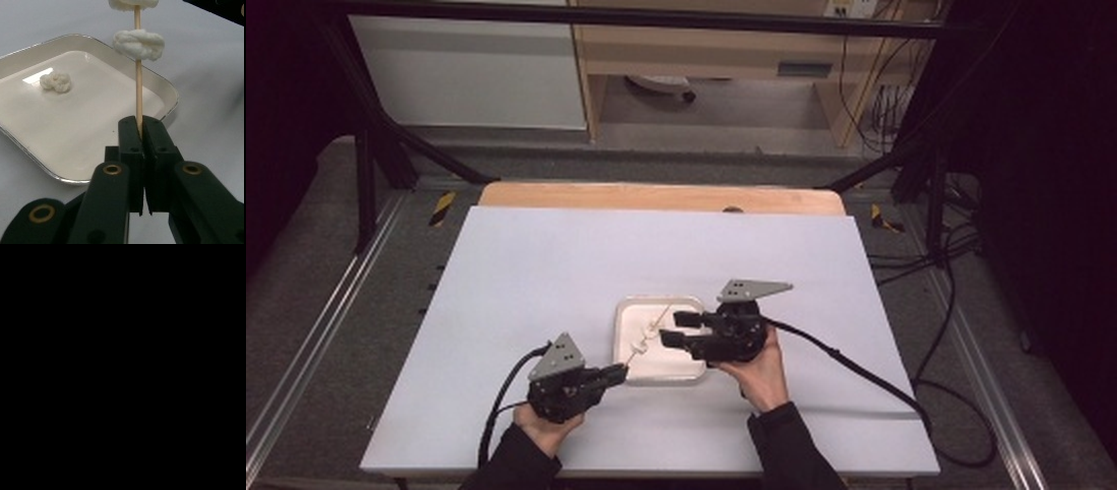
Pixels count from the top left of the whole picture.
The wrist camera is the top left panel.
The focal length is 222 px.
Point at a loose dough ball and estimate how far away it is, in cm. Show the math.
Pixel: (57, 82)
Opposite edges: (39, 79), (71, 84)
Apparent size = √((71 - 39)² + (84 - 79)²) = 32 px
Physical size ≈ 2.8 cm
Distance from the camera = focal length × physical size / apparent size = 222 × 2.8 / 32 = 19.4 cm
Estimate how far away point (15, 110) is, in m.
0.187
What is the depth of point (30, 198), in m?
0.142
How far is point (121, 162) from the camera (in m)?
0.078
